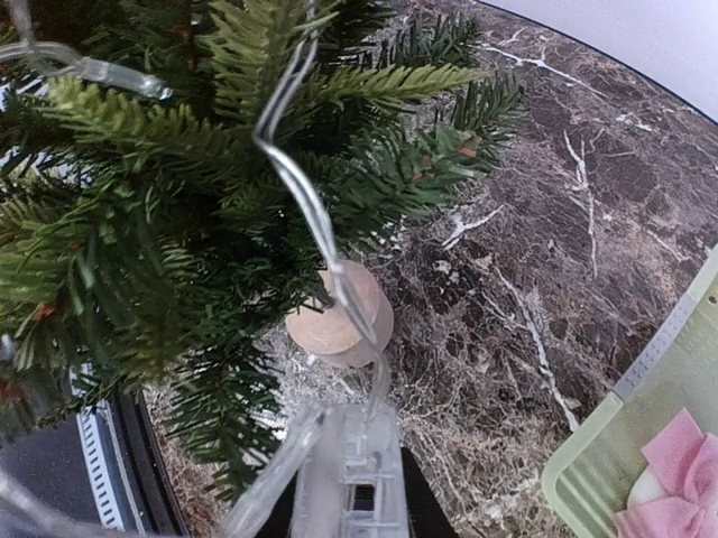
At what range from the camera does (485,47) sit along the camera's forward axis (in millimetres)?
445

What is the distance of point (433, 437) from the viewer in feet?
0.858

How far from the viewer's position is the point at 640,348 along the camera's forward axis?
0.766 feet

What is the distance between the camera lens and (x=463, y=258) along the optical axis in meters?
0.320

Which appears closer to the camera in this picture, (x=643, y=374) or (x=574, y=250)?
(x=643, y=374)

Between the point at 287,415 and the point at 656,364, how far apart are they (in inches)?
10.80

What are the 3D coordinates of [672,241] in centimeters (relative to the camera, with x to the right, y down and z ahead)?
(28.6, -2.5, 25.5)

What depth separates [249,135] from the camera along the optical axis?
0.310 feet

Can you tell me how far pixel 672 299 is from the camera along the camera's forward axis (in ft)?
0.776

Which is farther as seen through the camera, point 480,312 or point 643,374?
point 480,312

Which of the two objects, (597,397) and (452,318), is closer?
(597,397)

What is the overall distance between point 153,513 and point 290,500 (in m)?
0.353

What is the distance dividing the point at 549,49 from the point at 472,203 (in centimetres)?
28.4

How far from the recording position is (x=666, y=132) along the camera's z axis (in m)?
0.298

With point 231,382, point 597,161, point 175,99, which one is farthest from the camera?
point 597,161

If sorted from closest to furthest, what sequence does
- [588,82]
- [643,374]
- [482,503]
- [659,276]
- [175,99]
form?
[175,99] < [643,374] < [482,503] < [659,276] < [588,82]

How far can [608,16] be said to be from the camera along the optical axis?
0.351 meters

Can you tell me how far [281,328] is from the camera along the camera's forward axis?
348mm

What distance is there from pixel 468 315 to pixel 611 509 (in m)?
0.192

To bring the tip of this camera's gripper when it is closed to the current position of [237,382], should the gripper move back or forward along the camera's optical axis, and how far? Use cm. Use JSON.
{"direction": "forward", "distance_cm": 3.2}

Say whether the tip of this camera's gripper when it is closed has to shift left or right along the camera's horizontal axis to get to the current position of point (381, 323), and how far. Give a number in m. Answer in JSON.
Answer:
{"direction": "right", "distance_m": 0.025}

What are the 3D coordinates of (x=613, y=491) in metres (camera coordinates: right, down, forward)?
(0.187, 0.157, 0.195)

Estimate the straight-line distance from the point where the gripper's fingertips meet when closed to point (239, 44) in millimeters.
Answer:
104

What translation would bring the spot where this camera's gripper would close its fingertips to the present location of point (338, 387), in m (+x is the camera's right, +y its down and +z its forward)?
(-0.009, 0.044, 0.211)

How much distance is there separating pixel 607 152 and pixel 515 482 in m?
0.316

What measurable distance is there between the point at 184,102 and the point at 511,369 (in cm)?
27.1

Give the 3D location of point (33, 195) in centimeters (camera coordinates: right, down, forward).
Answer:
(-10.2, -2.4, 9.4)
